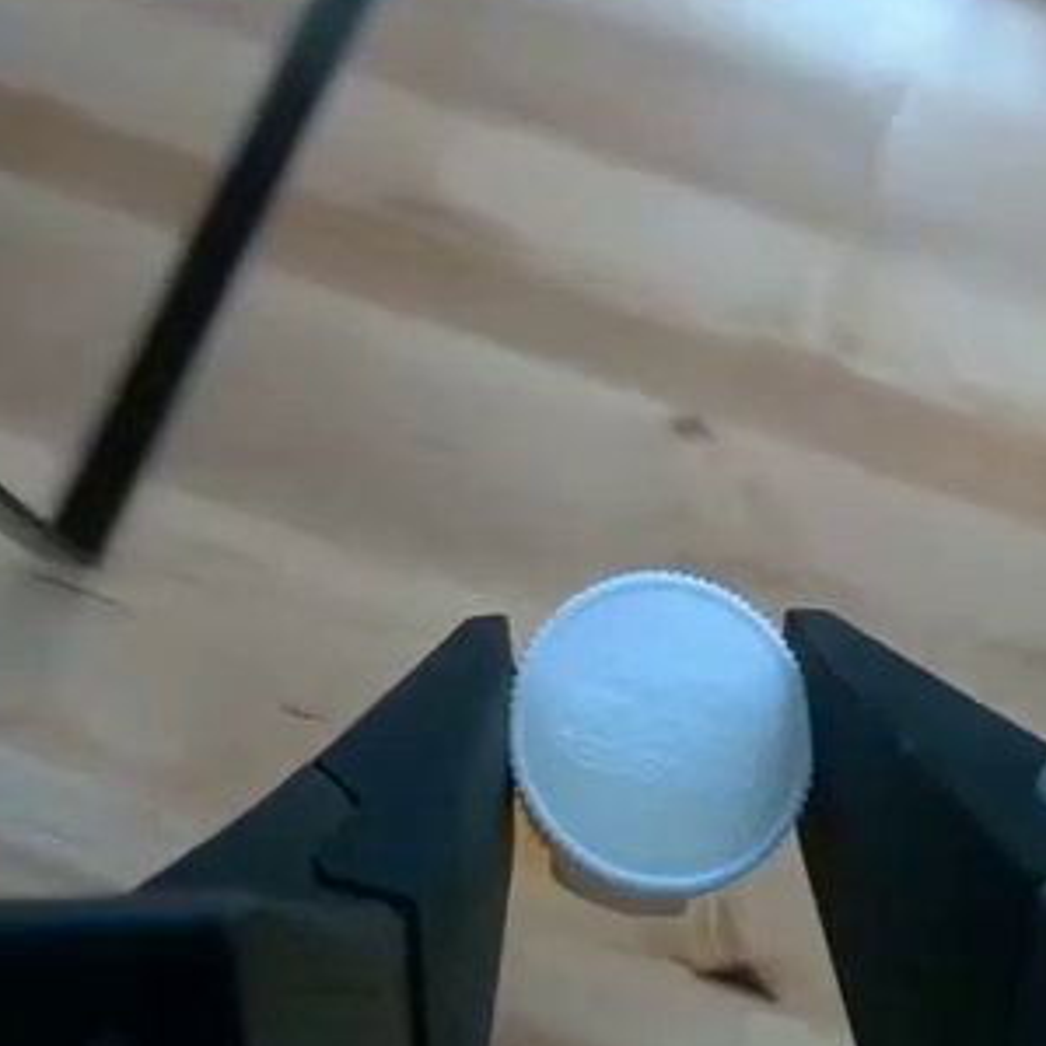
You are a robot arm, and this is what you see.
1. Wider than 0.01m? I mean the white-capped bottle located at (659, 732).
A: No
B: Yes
B: Yes
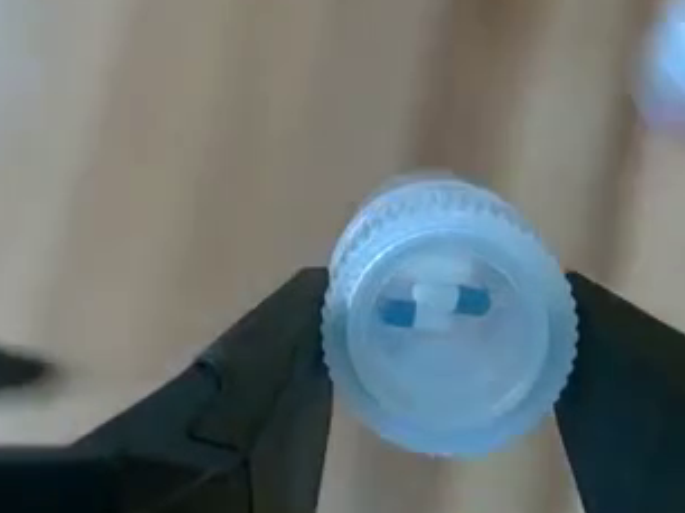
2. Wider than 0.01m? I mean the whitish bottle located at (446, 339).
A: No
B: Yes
B: Yes
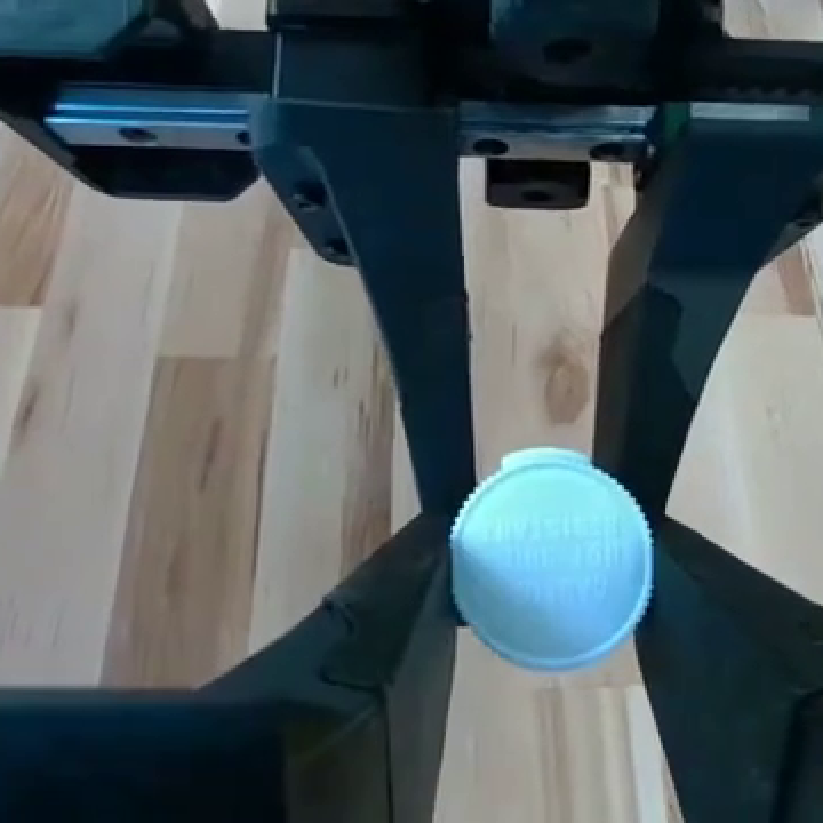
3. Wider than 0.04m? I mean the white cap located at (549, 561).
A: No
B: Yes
A: No
